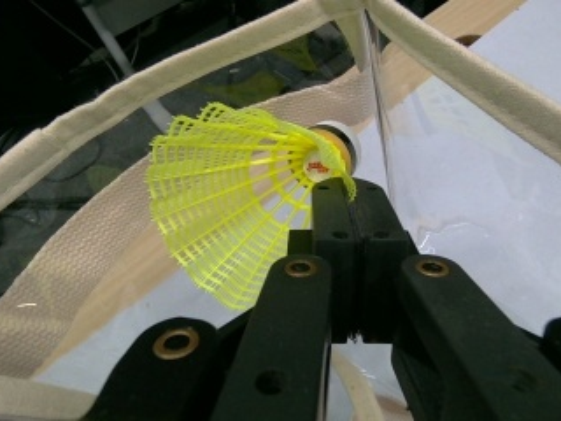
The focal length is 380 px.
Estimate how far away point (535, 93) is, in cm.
8.7
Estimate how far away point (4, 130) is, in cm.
141.0
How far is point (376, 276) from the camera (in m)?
0.085
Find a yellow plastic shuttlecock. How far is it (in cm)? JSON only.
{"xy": [241, 162], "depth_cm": 16.1}
